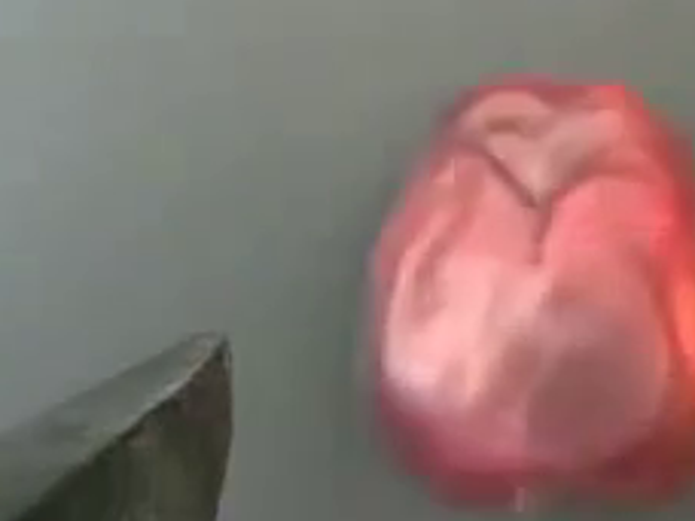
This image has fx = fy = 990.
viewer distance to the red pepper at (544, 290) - 0.143 m
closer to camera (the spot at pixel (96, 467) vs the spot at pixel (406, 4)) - the spot at pixel (96, 467)
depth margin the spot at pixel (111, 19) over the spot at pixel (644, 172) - 0.071 m
